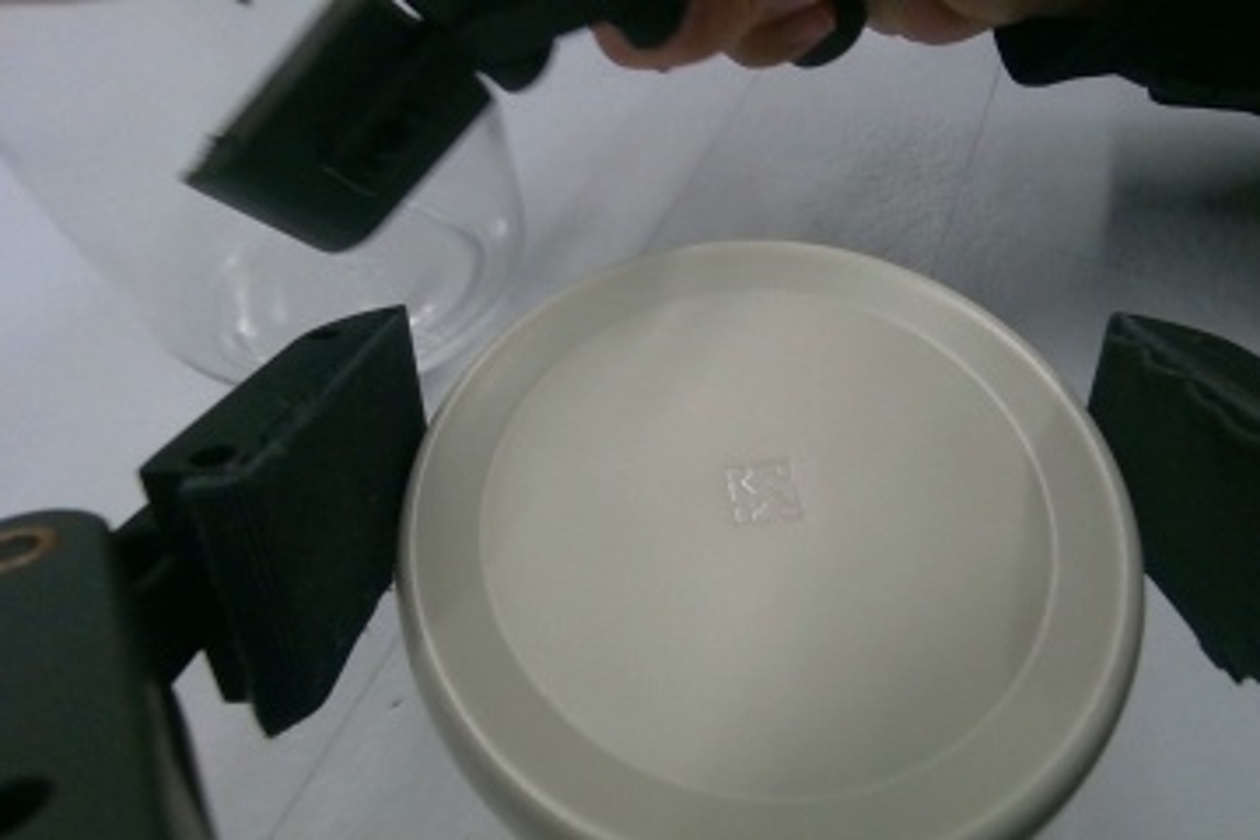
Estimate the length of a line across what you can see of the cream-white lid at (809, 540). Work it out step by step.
Physical size ≈ 7.0 cm
Endpoints: (404, 540), (1135, 540)
Size in the image = 1135 - 404 = 731 px
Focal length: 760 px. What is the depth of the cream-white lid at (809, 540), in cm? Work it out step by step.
Distance from the camera = focal length * physical size / size in the image = 760 * 7.0 / 731 = 7.3 cm
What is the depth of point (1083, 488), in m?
0.07
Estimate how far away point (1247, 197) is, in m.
0.28
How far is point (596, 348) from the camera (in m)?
0.09
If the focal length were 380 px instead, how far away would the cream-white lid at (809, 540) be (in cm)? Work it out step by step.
Distance from the camera = focal length * physical size / size in the image = 380 * 7.0 / 731 = 3.6 cm
